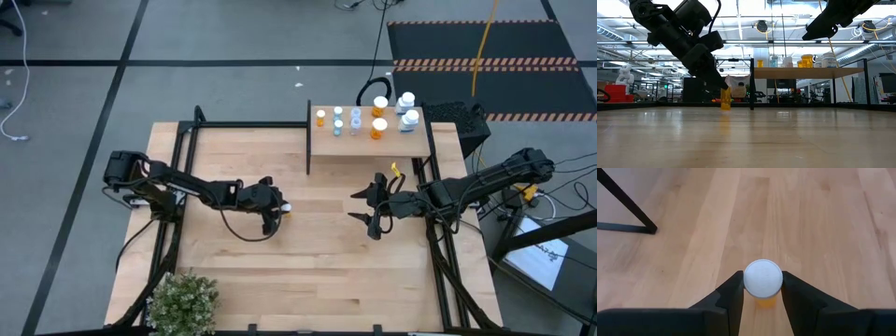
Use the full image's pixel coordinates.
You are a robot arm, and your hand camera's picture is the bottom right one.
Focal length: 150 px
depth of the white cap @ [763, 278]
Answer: I'd estimate 9.8 cm.
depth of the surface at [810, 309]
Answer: It's 6.4 cm away.
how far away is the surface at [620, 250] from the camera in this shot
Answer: I'd estimate 19.1 cm.
